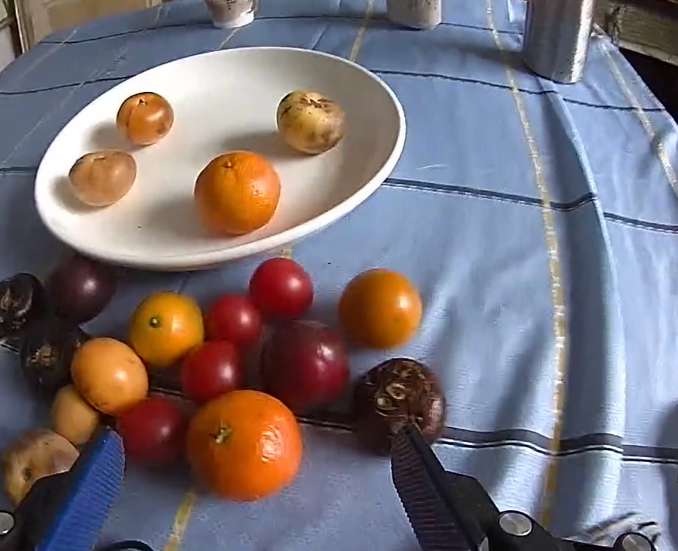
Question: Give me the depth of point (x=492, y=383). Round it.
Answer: 8 inches

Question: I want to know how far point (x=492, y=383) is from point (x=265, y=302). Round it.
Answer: 5 inches

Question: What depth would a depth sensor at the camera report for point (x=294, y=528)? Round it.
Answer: 7 inches

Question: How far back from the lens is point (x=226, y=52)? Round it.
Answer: 14 inches

